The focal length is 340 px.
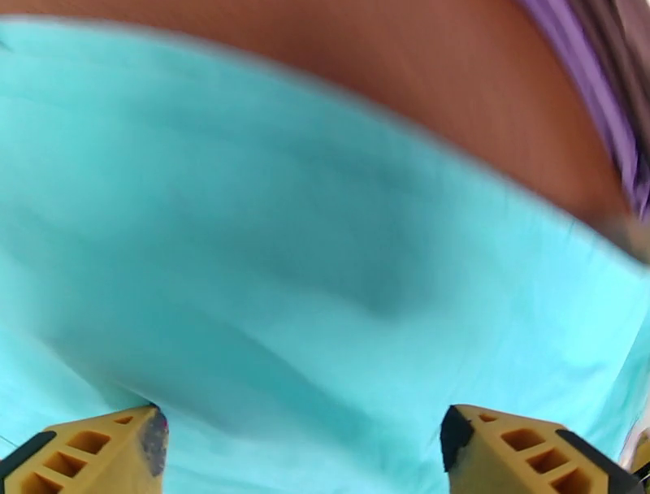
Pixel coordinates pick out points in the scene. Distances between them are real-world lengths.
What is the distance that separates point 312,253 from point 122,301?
6.2 cm

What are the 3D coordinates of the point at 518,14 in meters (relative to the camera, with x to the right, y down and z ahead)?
(0.107, -0.124, 0.112)

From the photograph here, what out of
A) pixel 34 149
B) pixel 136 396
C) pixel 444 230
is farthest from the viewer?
pixel 444 230

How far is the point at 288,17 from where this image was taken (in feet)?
0.290

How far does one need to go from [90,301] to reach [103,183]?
0.119 ft

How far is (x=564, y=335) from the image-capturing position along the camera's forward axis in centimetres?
16.8

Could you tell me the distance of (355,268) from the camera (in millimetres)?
112

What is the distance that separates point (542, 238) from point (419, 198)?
3.26 inches

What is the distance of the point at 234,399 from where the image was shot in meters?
0.110

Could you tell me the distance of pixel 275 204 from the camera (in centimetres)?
10.0

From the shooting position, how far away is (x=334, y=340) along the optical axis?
116mm

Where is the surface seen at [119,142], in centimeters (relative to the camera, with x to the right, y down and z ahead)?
(-5.5, -3.3, 8.3)

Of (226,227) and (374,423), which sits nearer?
(226,227)

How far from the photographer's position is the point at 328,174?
103mm

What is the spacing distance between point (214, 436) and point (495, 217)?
14.1cm

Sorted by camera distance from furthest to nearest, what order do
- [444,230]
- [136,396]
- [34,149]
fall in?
[444,230], [136,396], [34,149]

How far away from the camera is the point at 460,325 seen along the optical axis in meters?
0.133

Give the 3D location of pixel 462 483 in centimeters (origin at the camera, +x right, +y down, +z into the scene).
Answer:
(4.1, 6.1, 6.9)

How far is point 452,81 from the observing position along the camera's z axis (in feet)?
0.358

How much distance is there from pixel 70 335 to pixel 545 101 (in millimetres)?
227

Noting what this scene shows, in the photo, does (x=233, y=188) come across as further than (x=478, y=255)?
No

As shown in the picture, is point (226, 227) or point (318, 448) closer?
point (226, 227)

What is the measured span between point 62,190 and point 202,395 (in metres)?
0.081
